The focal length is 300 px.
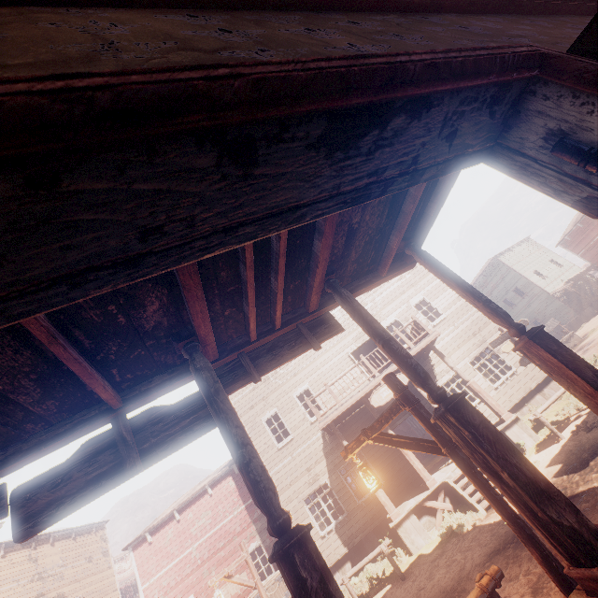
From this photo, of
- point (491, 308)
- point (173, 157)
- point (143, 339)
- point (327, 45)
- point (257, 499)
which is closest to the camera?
point (173, 157)

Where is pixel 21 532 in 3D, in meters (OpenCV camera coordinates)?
(-2.50, 2.10, 2.70)

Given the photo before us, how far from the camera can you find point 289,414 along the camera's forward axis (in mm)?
15109

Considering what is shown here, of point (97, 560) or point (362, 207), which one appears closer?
point (362, 207)

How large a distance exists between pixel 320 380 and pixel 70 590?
20092mm

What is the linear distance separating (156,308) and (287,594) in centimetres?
1556

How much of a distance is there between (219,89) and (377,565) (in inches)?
600

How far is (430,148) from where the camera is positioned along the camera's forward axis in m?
0.89

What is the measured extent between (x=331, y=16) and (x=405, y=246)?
137 inches

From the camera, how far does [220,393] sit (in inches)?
116

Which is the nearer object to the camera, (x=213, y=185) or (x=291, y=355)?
(x=213, y=185)

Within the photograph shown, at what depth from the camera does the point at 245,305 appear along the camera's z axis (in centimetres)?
351

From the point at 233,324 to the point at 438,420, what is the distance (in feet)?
8.46

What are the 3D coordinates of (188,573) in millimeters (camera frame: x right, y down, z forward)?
(-5641, 13973, 15234)

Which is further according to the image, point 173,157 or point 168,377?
point 168,377

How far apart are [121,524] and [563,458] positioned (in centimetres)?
10311

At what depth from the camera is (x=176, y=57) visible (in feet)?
3.07

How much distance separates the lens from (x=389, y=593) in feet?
27.4

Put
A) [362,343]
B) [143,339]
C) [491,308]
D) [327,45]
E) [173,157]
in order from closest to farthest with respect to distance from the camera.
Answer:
[173,157] → [327,45] → [143,339] → [491,308] → [362,343]

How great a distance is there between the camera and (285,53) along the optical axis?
1.08m

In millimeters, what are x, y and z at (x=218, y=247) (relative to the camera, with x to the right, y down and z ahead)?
(-185, -119, 686)

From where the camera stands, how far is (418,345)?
12.2 metres

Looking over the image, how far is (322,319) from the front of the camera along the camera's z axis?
4469mm
